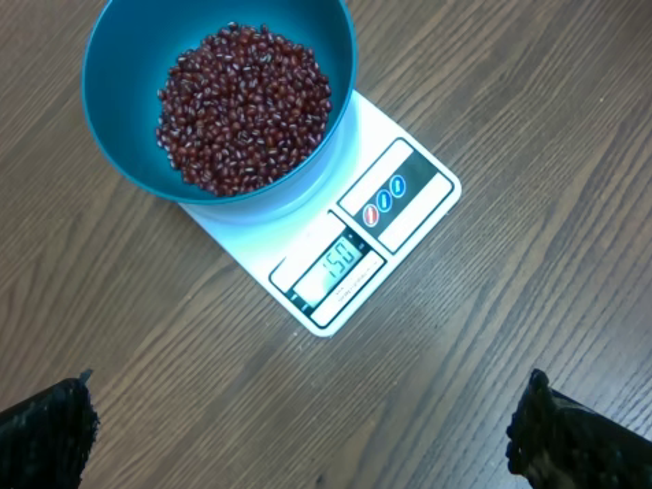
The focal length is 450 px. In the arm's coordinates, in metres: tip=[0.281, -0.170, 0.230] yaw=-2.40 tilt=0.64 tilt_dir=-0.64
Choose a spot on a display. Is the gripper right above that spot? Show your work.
Display: pixel (341, 258)
Going straight down, the gripper lands at: (352, 348)
Gap right in the picture: about -0.007 m
Gap up in the picture: about 0.065 m
Picture right, in the arm's axes = (cos(yaw), sin(yaw)) = (cos(-2.40), sin(-2.40)) = (-0.737, -0.675)
Picture up, in the arm's axes = (-sin(yaw), cos(yaw)) = (0.675, -0.737)
Move = gap right * picture right + gap up * picture up = -0.007 * (-0.737, -0.675) + 0.065 * (0.675, -0.737) = (0.049, -0.043) m
New position = tip + move = (0.281, -0.170) + (0.049, -0.043) = (0.330, -0.213) m
Distance to move = sqrt(0.049^2 + (-0.043)^2) = 0.065 m
Lined up (within 0.02 m)? 0.065 >= 0.02, so no
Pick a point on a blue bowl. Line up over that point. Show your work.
Blue bowl: pixel (147, 29)
Going straight down, the gripper lands at: (352, 348)
Gap right in the picture: about -0.135 m
Gap up in the picture: about 0.213 m
Picture right, in the arm's axes = (cos(yaw), sin(yaw)) = (cos(-2.40), sin(-2.40)) = (-0.737, -0.675)
Picture up, in the arm's axes = (-sin(yaw), cos(yaw)) = (0.675, -0.737)
Move = gap right * picture right + gap up * picture up = -0.135 * (-0.737, -0.675) + 0.213 * (0.675, -0.737) = (0.243, -0.066) m
New position = tip + move = (0.281, -0.170) + (0.243, -0.066) = (0.524, -0.236) m
Distance to move = sqrt(0.243^2 + (-0.066)^2) = 0.252 m
Lined up before the move (within 0.02 m)? 0.252 >= 0.02, so no
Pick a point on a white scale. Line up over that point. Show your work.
White scale: pixel (319, 237)
Going straight down, the gripper lands at: (352, 348)
Gap right in the picture: about -0.023 m
Gap up in the picture: about 0.079 m
Picture right, in the arm's axes = (cos(yaw), sin(yaw)) = (cos(-2.40), sin(-2.40)) = (-0.737, -0.675)
Picture up, in the arm's axes = (-sin(yaw), cos(yaw)) = (0.675, -0.737)
Move = gap right * picture right + gap up * picture up = -0.023 * (-0.737, -0.675) + 0.079 * (0.675, -0.737) = (0.070, -0.043) m
New position = tip + move = (0.281, -0.170) + (0.070, -0.043) = (0.351, -0.213) m
Distance to move = sqrt(0.070^2 + (-0.043)^2) = 0.082 m
Lined up before the move (within 0.02 m)? 0.082 >= 0.02, so no
